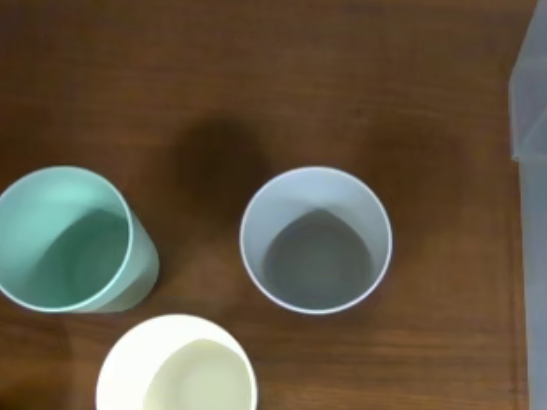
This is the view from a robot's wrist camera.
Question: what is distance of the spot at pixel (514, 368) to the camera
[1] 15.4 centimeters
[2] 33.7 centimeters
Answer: 2

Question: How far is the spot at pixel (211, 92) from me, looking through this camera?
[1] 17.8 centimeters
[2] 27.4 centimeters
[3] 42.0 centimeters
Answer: 3

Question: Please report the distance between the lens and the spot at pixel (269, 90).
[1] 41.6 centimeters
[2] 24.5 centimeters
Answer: 1

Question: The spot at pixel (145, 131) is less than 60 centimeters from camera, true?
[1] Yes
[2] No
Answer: 1

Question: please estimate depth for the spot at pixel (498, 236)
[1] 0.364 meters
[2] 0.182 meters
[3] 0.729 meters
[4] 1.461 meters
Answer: 1

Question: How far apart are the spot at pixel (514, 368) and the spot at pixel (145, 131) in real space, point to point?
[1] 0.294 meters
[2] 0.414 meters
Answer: 1

